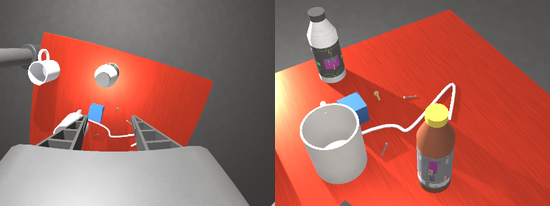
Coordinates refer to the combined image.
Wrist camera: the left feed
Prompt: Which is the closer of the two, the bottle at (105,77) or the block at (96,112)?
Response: The bottle.

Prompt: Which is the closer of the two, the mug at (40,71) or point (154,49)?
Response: The mug at (40,71).

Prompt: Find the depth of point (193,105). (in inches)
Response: 20 inches.

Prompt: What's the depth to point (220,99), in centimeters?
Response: 118 centimeters.

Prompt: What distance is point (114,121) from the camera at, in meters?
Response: 0.51 meters.

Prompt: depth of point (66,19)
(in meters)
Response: 0.91 meters.

